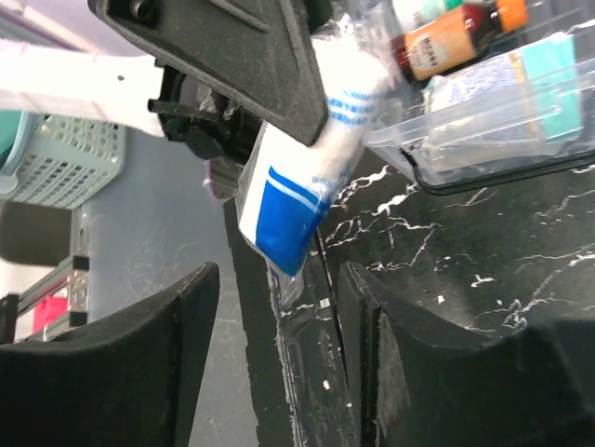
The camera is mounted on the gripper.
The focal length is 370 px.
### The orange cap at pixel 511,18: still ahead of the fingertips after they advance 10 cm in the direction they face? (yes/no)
yes

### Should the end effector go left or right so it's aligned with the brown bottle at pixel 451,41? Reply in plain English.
The lateral correction needed for the brown bottle at pixel 451,41 is to the right.

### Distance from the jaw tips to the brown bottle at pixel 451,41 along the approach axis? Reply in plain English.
Looking down the gripper's axis, the fingertips are behind the brown bottle at pixel 451,41 by 22.2 cm.

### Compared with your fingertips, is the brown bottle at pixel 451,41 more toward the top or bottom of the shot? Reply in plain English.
The brown bottle at pixel 451,41 is nearer the top of the shot than the fingertips.

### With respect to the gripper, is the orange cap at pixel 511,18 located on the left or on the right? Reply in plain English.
To line up with the orange cap at pixel 511,18, the gripper must shift right.

